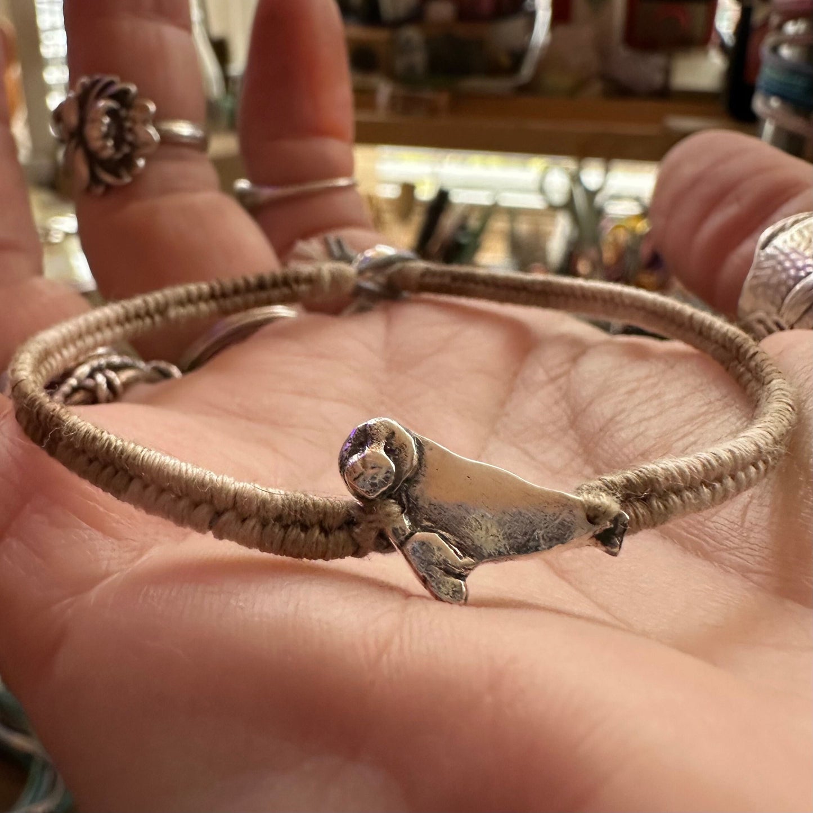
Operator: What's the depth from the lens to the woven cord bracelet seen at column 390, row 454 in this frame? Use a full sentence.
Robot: The camera is 9.4 cm from the woven cord bracelet seen at column 390, row 454.
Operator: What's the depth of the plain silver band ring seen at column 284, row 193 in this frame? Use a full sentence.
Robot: The camera is 16.1 cm from the plain silver band ring seen at column 284, row 193.
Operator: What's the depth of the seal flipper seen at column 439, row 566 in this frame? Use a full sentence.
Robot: The camera is 9.3 cm from the seal flipper seen at column 439, row 566.
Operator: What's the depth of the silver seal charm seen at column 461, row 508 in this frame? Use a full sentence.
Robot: The camera is 9.4 cm from the silver seal charm seen at column 461, row 508.
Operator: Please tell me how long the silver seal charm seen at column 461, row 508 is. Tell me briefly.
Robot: I'd say 2.3 cm.
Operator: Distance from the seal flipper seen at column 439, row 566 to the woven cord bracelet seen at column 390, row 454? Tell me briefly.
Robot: Looks like 0.9 cm.
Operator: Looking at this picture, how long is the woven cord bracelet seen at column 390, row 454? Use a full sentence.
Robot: I'd put the woven cord bracelet seen at column 390, row 454 at 6.1 cm.
